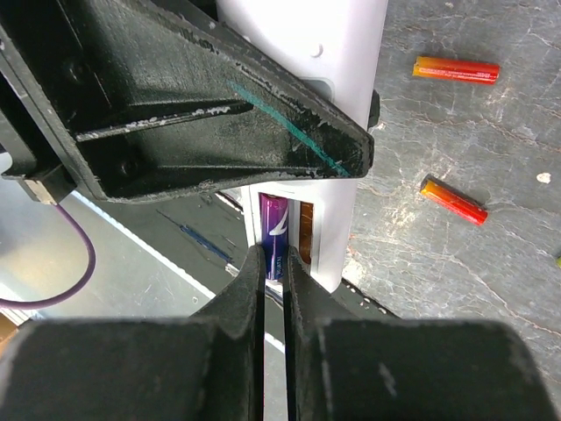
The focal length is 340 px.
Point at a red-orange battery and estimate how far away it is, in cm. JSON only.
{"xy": [470, 210], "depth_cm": 21.5}
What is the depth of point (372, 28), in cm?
8.3
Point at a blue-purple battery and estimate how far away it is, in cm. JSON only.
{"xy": [273, 206], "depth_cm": 12.8}
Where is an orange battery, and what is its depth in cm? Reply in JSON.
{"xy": [447, 69], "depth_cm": 18.7}
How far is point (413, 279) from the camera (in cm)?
26.5
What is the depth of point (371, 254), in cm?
27.0
